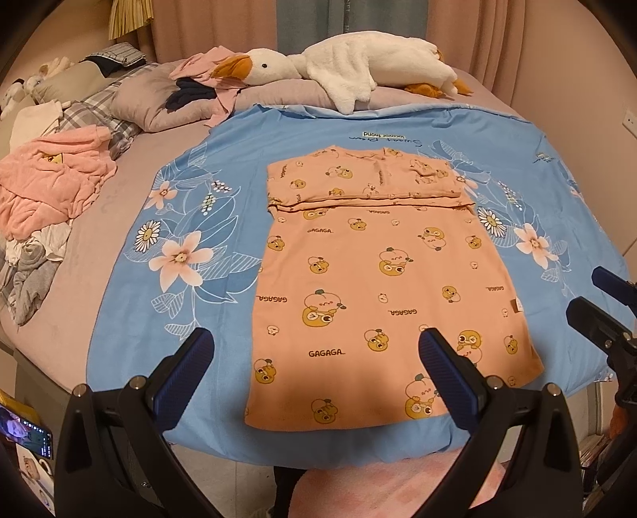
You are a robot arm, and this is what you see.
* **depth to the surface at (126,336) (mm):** 239
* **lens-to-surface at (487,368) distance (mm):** 213
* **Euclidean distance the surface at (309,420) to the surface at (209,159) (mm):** 516
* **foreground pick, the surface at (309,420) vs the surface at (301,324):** surface at (309,420)
